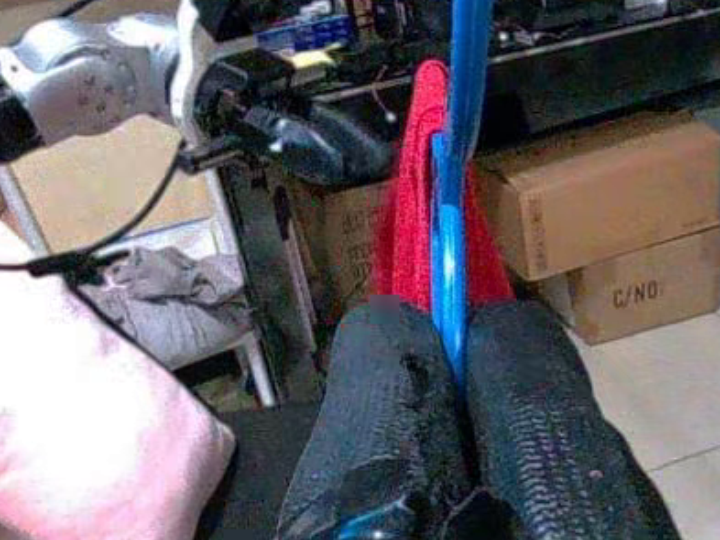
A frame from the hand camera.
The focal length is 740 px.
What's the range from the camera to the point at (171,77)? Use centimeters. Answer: 43.4 cm
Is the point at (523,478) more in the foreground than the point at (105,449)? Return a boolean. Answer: true
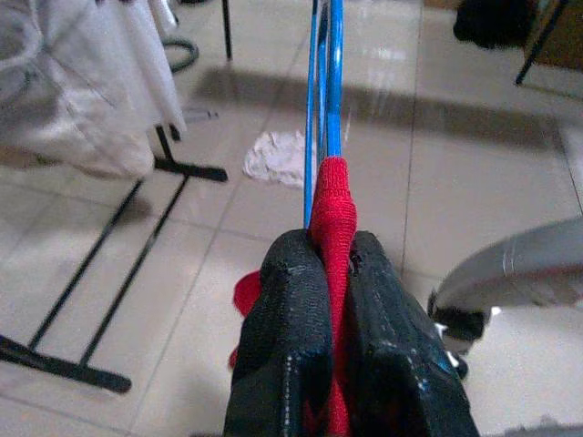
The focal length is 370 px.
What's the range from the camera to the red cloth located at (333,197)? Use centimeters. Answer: 7.5 cm
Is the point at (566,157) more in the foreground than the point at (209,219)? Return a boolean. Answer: false
